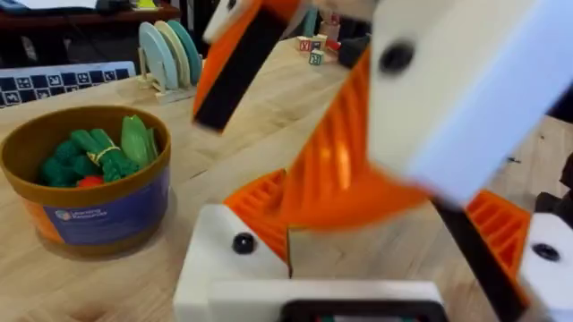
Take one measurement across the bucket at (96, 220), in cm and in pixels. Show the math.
Real span ≈ 15.2 cm
Edges: (85, 106), (85, 255)
Span in the image = 255 − 106 = 149 px
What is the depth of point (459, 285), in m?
0.349
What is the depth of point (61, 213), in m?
0.263
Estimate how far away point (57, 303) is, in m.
0.277
